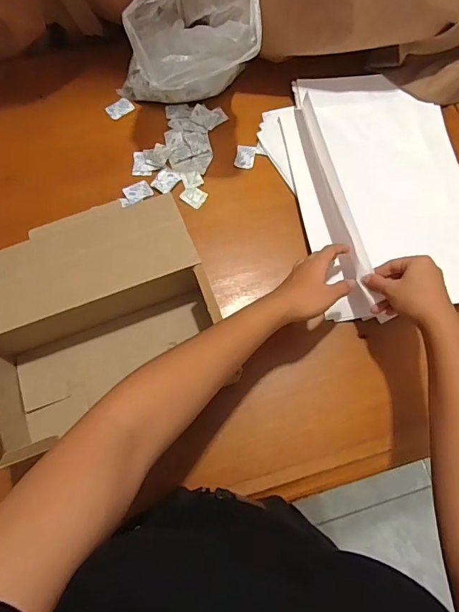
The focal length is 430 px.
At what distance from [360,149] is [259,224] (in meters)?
0.210

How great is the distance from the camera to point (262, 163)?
0.652 meters

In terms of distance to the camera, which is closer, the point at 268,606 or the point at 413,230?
the point at 268,606

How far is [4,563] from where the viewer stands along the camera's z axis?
0.684 ft

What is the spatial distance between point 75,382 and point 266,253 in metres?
0.313

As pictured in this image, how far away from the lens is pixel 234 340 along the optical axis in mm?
401

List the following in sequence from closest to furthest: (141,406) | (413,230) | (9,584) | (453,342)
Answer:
(9,584)
(141,406)
(453,342)
(413,230)

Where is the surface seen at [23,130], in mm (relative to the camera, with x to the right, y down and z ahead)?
(-336, -288, 669)

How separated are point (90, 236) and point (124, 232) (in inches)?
1.84

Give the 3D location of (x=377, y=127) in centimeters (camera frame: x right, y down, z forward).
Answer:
(23.7, -28.8, 66.4)

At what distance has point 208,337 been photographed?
15.51 inches

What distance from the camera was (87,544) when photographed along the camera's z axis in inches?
9.56

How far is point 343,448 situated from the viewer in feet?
1.809

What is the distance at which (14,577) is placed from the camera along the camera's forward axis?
0.676ft

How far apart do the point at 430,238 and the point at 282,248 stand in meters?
0.216

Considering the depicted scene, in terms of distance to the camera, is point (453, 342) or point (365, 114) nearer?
point (453, 342)

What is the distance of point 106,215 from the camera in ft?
1.920

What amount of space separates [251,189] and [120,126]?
9.58 inches

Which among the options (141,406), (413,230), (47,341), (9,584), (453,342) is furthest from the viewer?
(413,230)

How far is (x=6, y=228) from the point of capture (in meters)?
0.636

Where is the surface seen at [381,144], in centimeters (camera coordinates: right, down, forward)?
(24.1, -25.7, 65.8)

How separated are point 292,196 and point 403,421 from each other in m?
0.344

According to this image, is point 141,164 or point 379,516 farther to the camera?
point 379,516
